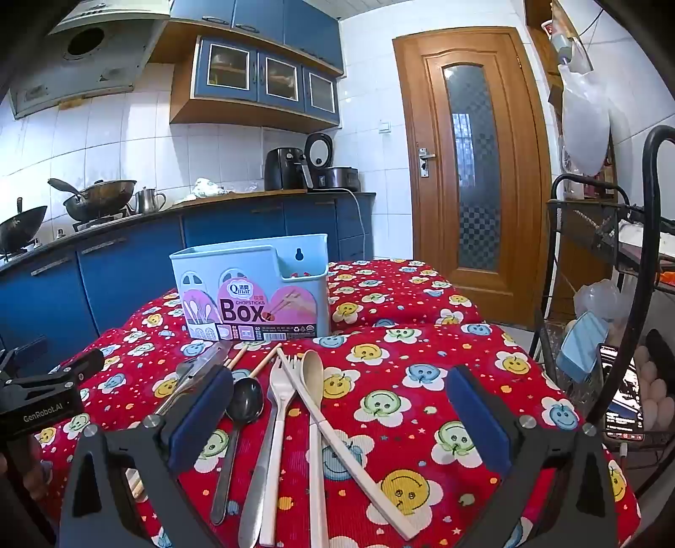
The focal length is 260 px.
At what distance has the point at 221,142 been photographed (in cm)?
120.7

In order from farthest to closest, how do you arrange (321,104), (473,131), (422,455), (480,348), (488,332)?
(321,104) > (473,131) > (488,332) > (480,348) > (422,455)

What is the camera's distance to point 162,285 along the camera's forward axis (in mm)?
695

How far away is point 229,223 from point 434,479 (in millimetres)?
955

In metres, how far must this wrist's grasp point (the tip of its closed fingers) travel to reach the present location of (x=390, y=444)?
0.06

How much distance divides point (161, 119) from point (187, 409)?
4.956 feet

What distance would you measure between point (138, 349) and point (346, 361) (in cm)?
26.9

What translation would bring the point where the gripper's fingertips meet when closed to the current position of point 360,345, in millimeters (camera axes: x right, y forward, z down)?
(21, 124, 16)

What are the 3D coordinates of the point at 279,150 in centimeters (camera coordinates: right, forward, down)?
(-31.8, 123.3, -77.5)

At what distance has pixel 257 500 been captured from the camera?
10.0cm

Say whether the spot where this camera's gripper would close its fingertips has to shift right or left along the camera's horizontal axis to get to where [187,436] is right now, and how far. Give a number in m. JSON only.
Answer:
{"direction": "left", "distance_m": 0.048}

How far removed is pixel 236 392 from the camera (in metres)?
0.17

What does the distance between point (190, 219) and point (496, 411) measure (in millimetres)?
910

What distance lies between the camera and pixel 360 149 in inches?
61.39

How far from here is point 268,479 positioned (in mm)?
109

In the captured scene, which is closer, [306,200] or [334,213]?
[306,200]

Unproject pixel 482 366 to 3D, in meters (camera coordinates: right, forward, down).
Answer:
(0.126, 0.195, 0.065)

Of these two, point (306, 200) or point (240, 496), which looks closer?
point (240, 496)

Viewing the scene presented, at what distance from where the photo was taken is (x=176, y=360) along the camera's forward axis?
0.775 ft

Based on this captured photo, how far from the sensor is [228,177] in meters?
1.30

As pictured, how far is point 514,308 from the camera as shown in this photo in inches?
50.86

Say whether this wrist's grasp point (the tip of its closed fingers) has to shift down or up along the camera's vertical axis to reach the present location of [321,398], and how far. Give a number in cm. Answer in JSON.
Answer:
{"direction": "down", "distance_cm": 4.4}

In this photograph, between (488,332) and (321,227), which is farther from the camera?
(321,227)

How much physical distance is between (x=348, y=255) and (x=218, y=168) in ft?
3.05

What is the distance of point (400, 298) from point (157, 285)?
2.426 feet

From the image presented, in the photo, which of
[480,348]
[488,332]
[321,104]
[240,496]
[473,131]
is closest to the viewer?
[240,496]

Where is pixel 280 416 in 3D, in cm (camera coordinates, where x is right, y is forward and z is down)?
(-3.9, 15.9, 8.4)
